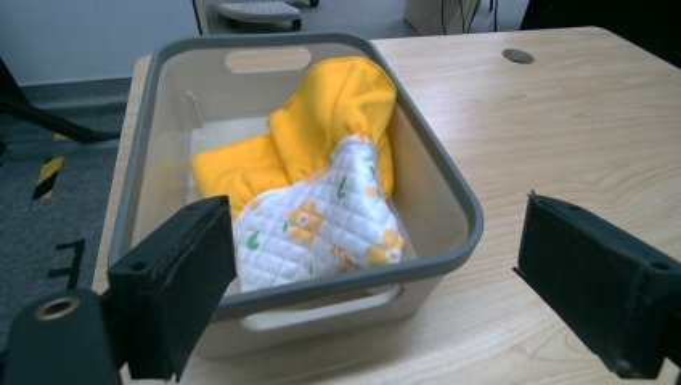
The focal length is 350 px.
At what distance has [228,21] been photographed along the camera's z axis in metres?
1.670

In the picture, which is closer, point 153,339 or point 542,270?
point 153,339

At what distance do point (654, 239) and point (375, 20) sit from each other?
5.650ft

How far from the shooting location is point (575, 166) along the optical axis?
370 mm

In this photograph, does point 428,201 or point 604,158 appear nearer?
point 428,201

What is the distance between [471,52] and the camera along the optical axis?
53.4 centimetres

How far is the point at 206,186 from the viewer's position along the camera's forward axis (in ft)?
0.871

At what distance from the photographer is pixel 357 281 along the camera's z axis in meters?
0.165

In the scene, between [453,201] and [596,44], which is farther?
[596,44]

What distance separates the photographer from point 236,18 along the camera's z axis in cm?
158.8

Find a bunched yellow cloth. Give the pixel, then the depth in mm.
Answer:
[322,137], 253 mm

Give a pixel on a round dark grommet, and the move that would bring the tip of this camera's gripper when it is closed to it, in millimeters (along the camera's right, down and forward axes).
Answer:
(517,55), offset (266, -222, 426)

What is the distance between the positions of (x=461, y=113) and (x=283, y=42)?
22.5cm

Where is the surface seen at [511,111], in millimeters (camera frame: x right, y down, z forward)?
(213, -101, 432)

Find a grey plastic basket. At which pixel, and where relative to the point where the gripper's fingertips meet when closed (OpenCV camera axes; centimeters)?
(450, 196), offset (6.0, -0.5, 10.8)

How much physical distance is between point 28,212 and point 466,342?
1.247 metres

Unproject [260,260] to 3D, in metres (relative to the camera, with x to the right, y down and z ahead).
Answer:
(-0.054, 0.046, 0.234)

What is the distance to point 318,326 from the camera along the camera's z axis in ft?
0.671

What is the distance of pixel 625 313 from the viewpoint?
6.4 cm

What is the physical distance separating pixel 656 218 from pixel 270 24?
177.5 cm
